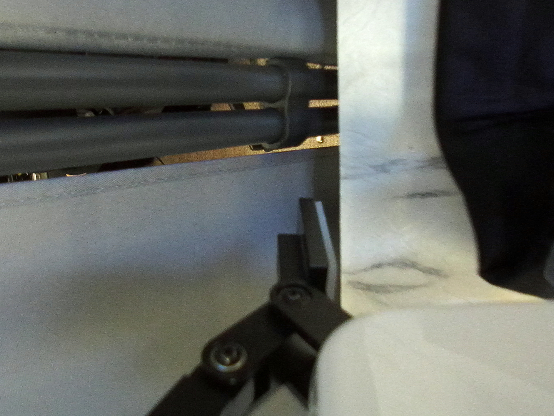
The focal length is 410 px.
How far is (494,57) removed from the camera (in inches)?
6.85

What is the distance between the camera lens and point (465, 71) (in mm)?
180

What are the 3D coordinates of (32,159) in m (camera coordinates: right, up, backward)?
(-0.087, 0.017, -0.146)

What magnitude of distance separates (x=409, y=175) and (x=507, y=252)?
61 millimetres

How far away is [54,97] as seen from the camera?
0.146m

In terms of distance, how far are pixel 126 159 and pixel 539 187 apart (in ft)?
0.549

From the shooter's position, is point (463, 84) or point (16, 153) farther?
point (463, 84)

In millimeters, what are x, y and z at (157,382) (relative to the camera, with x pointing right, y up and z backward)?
(-59, -86, -202)

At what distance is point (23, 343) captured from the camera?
0.156 metres

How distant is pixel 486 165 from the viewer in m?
0.179

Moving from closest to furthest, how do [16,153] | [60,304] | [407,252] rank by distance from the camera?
[16,153] → [60,304] → [407,252]

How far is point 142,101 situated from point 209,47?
43 millimetres

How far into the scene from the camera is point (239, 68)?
20.6 cm

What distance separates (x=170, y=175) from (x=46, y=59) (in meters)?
0.071

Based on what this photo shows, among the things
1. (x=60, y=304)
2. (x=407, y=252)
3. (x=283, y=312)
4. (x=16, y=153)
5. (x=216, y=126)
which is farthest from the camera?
(x=407, y=252)

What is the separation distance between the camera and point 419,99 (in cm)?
20.5

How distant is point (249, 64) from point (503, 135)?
124 mm

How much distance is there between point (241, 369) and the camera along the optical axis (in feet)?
0.291

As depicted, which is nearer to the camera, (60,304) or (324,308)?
(324,308)

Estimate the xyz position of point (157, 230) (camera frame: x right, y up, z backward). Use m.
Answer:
(-0.057, -0.011, -0.195)

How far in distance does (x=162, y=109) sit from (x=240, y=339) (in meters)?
0.127

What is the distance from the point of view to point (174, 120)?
186 millimetres

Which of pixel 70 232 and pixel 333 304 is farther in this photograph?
pixel 70 232
